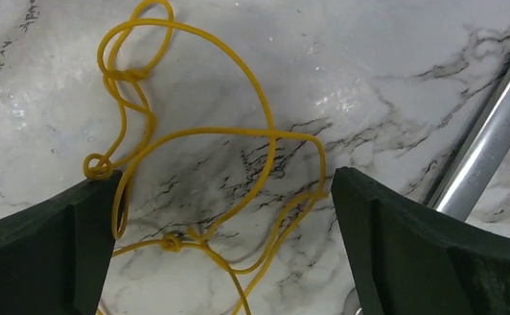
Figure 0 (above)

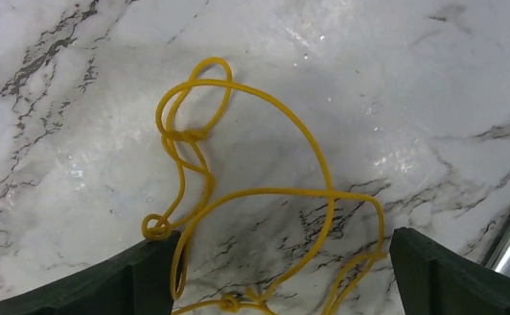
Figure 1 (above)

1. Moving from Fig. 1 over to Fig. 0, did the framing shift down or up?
down
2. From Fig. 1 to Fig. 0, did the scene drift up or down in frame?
up
